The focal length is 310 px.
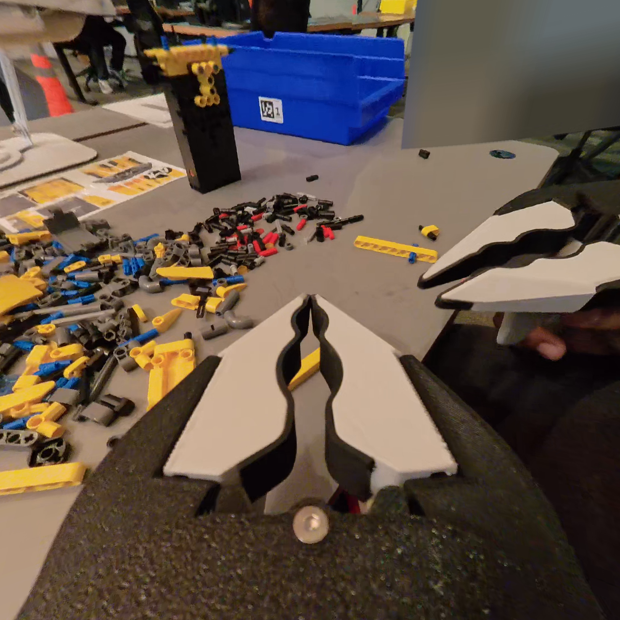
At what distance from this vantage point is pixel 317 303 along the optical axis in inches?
4.91

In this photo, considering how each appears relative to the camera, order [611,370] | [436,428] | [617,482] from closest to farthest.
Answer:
[436,428], [617,482], [611,370]

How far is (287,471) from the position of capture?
7.5cm

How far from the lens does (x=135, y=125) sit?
542 millimetres

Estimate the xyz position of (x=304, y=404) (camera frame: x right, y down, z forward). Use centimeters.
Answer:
(-0.3, 5.4, 16.8)

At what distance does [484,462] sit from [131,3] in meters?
4.51

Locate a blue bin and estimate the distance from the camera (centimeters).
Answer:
(316, 84), 43.4 centimeters

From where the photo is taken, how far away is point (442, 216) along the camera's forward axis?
322 millimetres

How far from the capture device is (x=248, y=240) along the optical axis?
282 mm

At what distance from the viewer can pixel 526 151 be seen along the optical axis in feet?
1.49

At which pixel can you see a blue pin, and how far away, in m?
[412, 258], 0.258 m

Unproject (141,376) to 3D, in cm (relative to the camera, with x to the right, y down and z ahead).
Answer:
(-10.0, 4.1, 18.2)

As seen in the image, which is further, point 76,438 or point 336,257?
point 336,257

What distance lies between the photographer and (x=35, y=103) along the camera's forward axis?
5.384 ft

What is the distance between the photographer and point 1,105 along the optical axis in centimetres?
152.7

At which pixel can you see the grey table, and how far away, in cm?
[363,291], 23.7 cm

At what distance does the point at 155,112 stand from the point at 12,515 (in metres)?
0.67

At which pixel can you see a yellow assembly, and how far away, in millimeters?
(190, 60), 289 millimeters

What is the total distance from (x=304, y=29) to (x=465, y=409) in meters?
2.56

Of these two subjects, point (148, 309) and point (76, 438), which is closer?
point (76, 438)

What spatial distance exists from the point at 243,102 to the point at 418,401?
565 millimetres
